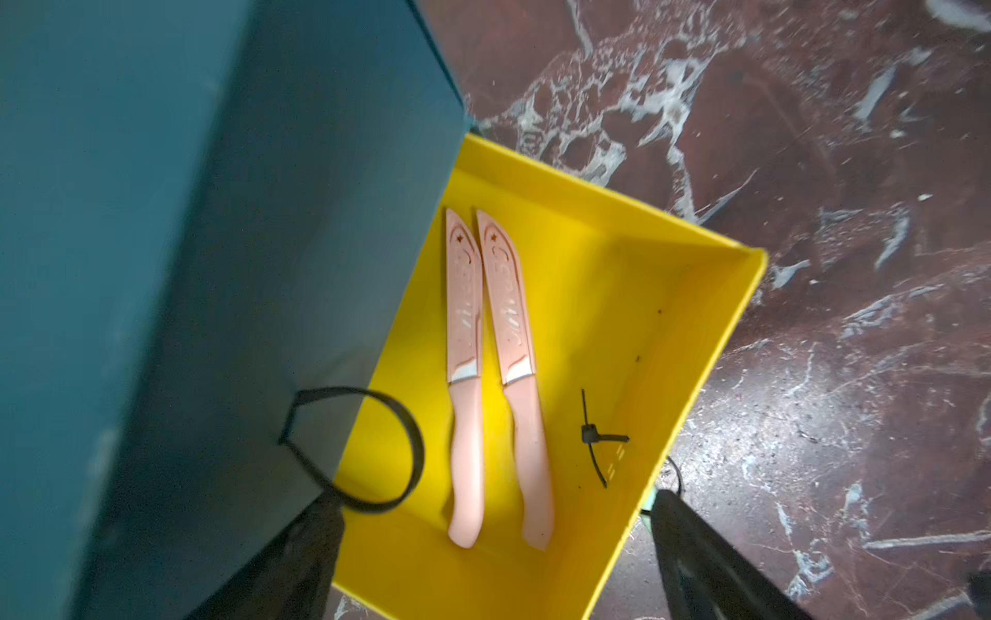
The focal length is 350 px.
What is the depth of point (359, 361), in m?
0.11
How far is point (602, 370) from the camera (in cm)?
18.4
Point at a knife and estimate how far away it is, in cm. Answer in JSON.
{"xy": [500, 257], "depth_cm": 18.5}
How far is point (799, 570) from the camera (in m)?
0.23
